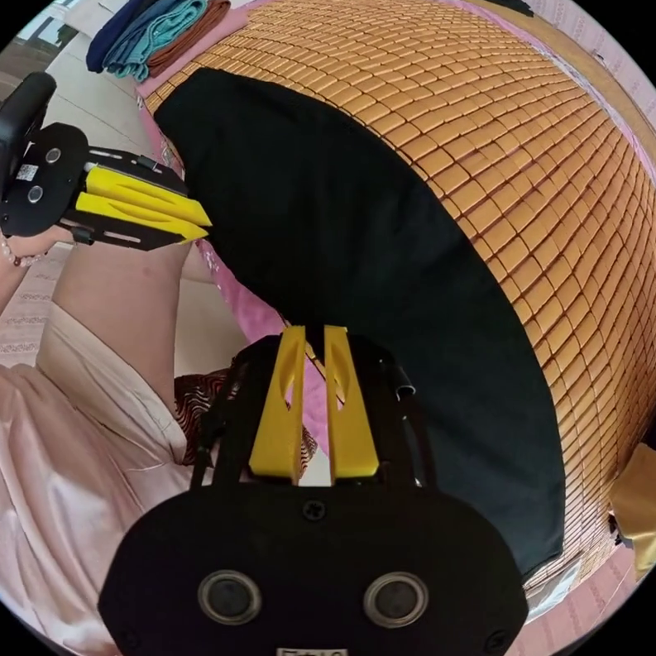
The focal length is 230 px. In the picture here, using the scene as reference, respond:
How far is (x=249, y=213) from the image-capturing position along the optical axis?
0.719 feet

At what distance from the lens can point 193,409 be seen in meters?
0.328

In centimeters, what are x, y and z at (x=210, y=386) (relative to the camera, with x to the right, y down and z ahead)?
(-22.8, 11.4, 40.5)

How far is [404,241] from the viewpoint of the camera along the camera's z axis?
191 mm

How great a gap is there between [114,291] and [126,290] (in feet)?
0.051

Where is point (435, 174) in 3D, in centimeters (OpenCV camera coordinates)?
(11.4, -15.9, 19.7)

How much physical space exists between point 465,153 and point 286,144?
20.1 centimetres

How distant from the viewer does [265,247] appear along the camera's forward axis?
0.720 feet

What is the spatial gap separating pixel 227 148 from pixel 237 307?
20.5 cm

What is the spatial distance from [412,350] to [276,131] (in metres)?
0.279

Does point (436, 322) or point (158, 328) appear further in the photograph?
point (158, 328)

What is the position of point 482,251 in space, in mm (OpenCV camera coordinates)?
(153, -75, 192)

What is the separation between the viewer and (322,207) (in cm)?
20.2

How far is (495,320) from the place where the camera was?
0.589 ft

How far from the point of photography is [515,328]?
0.176 metres

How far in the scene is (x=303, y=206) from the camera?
206 millimetres

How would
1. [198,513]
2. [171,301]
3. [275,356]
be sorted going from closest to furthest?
1. [198,513]
2. [275,356]
3. [171,301]

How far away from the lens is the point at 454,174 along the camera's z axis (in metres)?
0.192

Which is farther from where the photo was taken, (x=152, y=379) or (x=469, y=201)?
(x=152, y=379)

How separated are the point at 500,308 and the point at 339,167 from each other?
204 millimetres

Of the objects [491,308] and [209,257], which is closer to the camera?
[491,308]

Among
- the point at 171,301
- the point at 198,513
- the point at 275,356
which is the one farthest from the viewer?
the point at 171,301

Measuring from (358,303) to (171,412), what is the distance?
280 mm
